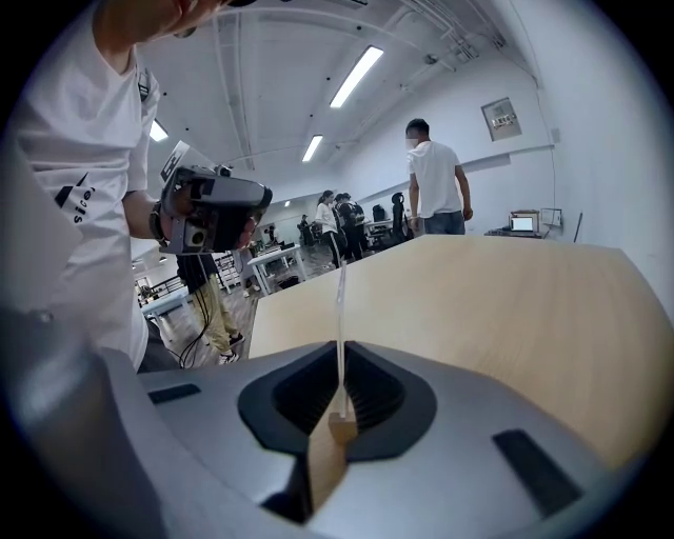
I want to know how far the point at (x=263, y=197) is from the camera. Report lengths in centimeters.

Looks like 15.3 centimeters.

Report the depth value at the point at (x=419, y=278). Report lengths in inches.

I'd estimate 17.1 inches.

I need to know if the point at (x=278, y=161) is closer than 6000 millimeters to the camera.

yes

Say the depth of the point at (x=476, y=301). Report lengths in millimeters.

Close to 266 millimeters.

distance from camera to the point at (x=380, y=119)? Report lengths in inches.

Around 107.6 inches.

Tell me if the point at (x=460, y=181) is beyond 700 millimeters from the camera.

yes

